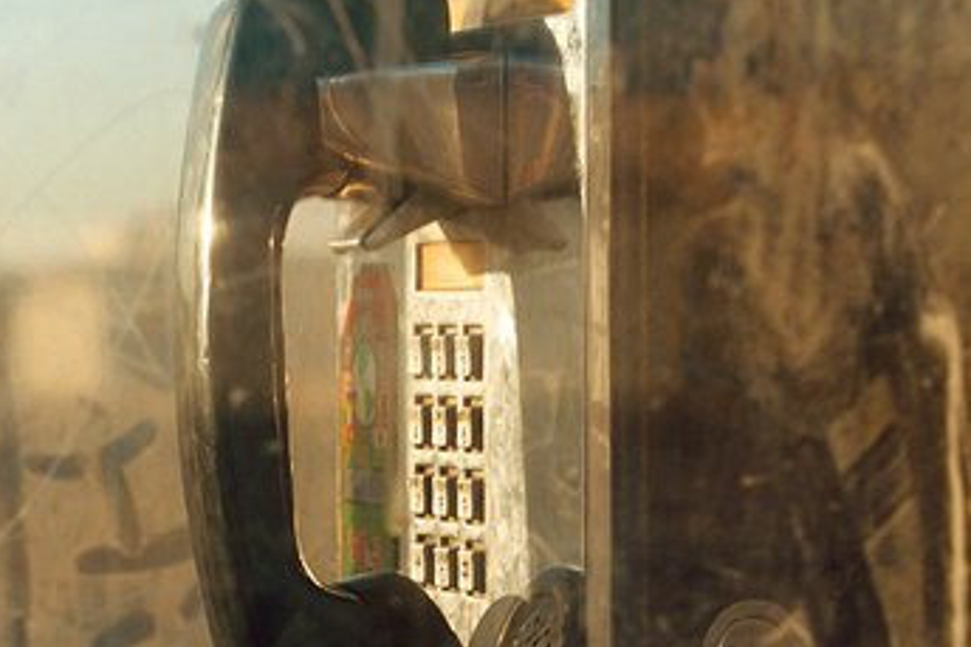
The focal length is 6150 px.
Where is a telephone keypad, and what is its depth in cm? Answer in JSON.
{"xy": [450, 453], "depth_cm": 148.8}
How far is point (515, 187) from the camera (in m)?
1.426
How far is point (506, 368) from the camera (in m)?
1.452
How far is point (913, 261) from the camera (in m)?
1.377
